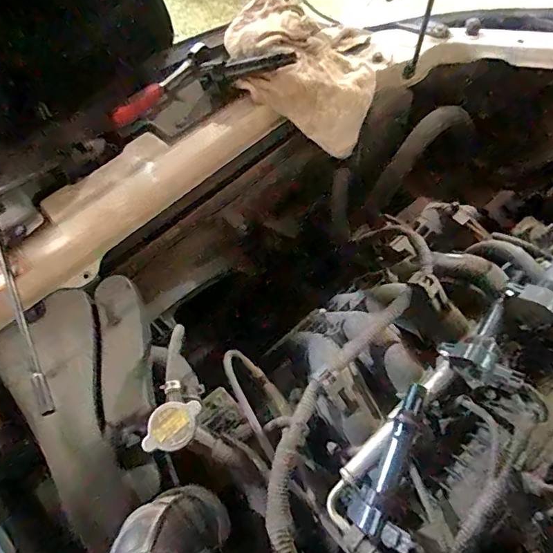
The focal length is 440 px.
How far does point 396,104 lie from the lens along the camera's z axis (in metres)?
0.709

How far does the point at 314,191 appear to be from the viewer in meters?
0.657

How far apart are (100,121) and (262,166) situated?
0.758 feet

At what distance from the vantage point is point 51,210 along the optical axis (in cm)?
55.8

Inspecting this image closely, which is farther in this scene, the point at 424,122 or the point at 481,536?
the point at 424,122

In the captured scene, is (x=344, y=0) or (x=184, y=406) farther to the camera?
(x=344, y=0)

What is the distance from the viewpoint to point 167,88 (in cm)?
64.0

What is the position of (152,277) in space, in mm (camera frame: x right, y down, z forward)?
(-161, 1, 572)

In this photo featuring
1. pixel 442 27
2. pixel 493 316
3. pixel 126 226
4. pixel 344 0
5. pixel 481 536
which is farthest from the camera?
pixel 344 0

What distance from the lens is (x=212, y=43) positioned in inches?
26.35

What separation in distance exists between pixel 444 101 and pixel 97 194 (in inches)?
21.11

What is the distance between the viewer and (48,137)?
58.3 centimetres

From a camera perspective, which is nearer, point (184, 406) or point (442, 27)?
point (184, 406)

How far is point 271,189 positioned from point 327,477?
38.1cm

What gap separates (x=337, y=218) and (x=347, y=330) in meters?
0.207

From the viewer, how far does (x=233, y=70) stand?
623mm

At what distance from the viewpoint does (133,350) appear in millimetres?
493

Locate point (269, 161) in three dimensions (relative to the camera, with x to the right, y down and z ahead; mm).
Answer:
(-9, -165, 632)

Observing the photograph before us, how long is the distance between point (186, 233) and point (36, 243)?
18.5cm

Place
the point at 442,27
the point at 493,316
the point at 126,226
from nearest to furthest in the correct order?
the point at 493,316 < the point at 126,226 < the point at 442,27

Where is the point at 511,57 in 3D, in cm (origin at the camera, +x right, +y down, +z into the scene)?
(34.7, -32.4, 66.0)

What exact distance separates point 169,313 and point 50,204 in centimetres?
20.5

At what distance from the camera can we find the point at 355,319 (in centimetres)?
53.4
